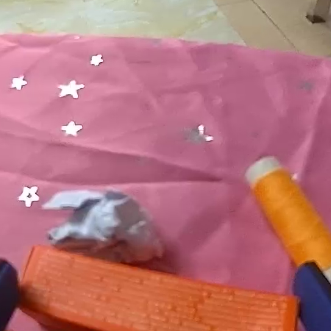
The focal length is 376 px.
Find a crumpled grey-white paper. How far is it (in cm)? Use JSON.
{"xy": [109, 226], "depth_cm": 11.9}
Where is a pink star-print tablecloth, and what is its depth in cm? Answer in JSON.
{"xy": [210, 103], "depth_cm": 18.8}
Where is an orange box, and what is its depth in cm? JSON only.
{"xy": [162, 309], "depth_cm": 10.7}
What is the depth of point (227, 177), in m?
0.16
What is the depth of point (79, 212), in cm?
12.8
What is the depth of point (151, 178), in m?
0.17
